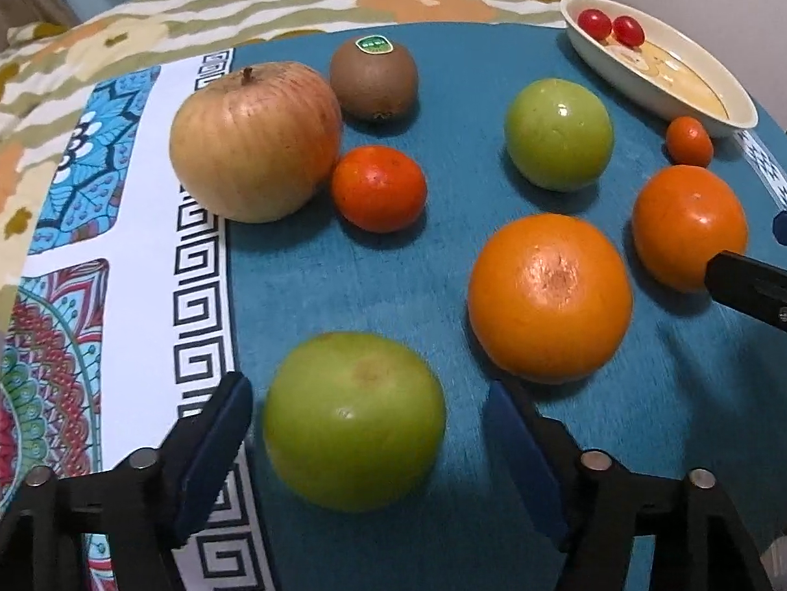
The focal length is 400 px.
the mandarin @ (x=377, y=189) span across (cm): 4
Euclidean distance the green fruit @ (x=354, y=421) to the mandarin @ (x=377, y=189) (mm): 90
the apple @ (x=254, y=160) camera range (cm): 13
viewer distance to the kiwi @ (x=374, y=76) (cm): 19
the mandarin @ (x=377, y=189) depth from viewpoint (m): 0.15
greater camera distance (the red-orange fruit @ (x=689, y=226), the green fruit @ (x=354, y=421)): red-orange fruit
